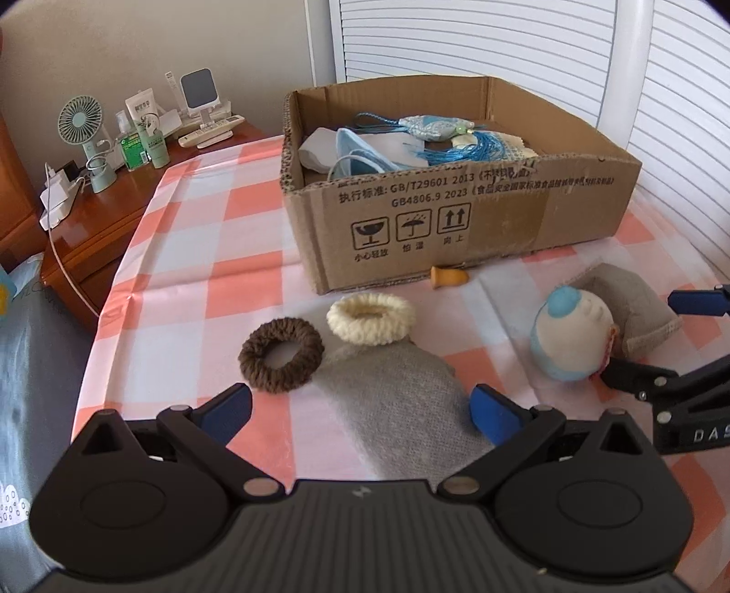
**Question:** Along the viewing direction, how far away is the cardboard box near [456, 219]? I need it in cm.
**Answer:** I'd say 18.4 cm.

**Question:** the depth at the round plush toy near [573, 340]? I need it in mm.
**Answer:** It's about 137 mm away.

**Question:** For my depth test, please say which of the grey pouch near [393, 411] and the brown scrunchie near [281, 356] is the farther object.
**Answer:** The brown scrunchie sits farther back.

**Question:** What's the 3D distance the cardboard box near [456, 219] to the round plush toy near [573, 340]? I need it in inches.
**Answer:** About 3.6 in apart.

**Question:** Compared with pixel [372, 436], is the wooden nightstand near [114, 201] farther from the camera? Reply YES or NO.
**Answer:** YES

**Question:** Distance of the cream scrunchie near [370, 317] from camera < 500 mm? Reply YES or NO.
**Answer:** YES

